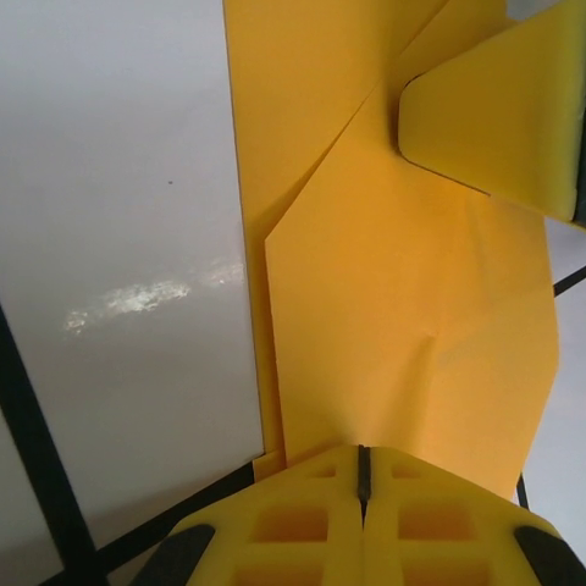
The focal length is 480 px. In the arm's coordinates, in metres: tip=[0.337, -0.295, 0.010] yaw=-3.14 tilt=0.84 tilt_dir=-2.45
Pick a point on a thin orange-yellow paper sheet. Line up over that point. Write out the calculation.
Thin orange-yellow paper sheet: at (414, 326)
Where the gripper would land: (350, 466)
Error right in the picture: about 0.018 m
Error up in the picture: about 0.028 m
Picture right, in the arm's axes = (cos(yaw), sin(yaw)) = (cos(-3.14), sin(-3.14)) = (-1.000, -0.002)
Picture up, in the arm's axes = (-sin(yaw), cos(yaw)) = (0.002, -1.000)
Move = error right * picture right + error up * picture up = 0.018 * (-1.000, -0.002) + 0.028 * (0.002, -1.000) = (-0.018, -0.028) m
Target = tip + move = (0.337, -0.295) + (-0.018, -0.028) = (0.319, -0.323) m
Length of the move = sqrt((-0.018)^2 + (-0.028)^2) = 0.033 m
Lined up to begin with (within 0.02 m)? 0.033 >= 0.02, so no
